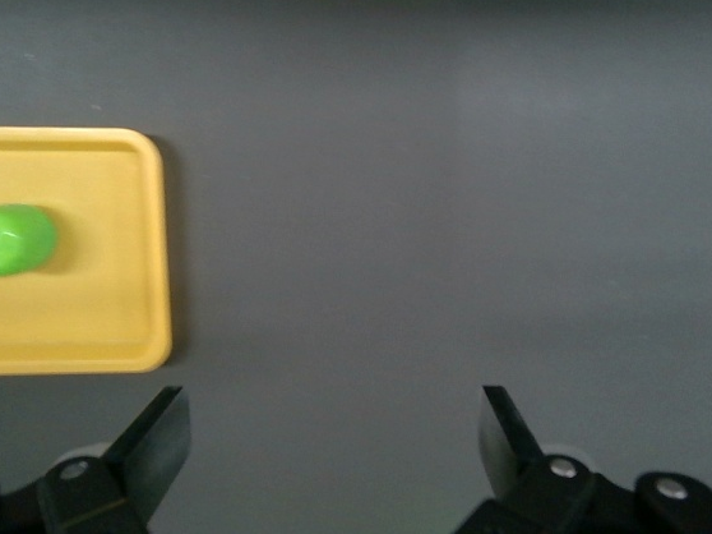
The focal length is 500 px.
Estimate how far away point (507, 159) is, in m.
0.57
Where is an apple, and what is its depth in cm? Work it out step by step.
Position in the image: (5, 239)
Opposite edges: (7, 205), (7, 275)
Span in pixels = 275 - 205 = 70 px
Physical span ≈ 7.2 cm
Depth = focal length * physical span / span in pixels = 500 * 7.2 / 70 = 51.4 cm
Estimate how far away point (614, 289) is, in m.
0.60
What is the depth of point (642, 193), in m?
0.59
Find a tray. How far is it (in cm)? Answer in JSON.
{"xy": [86, 304], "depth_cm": 56.0}
